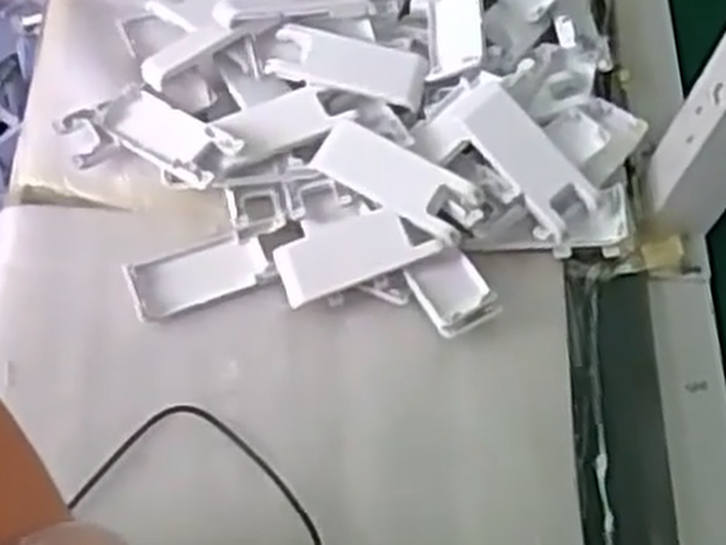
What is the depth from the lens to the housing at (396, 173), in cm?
63.6
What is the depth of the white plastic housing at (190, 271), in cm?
64.6
